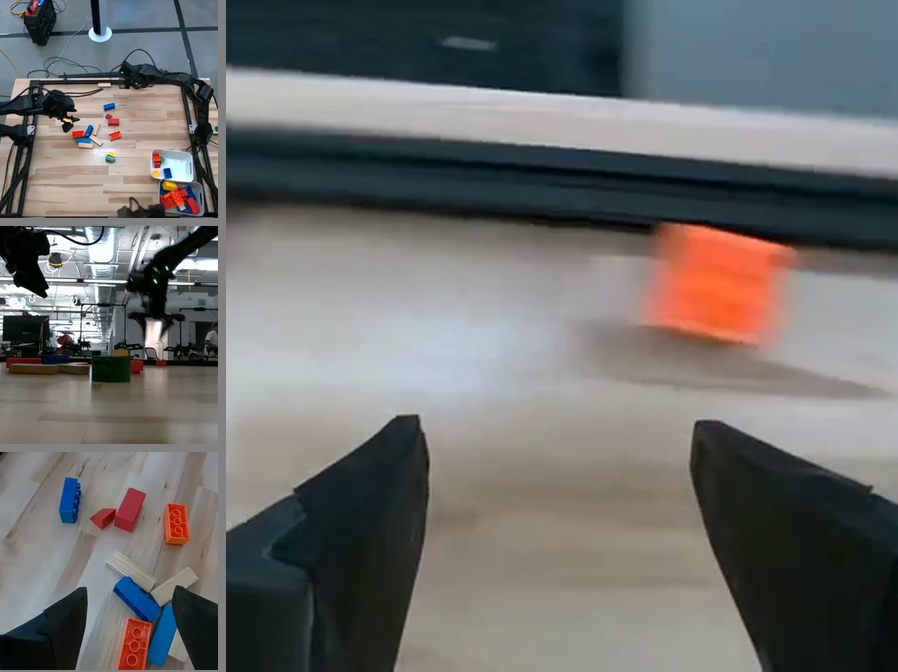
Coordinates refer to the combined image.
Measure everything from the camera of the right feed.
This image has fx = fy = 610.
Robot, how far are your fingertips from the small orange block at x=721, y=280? around 0.099 m
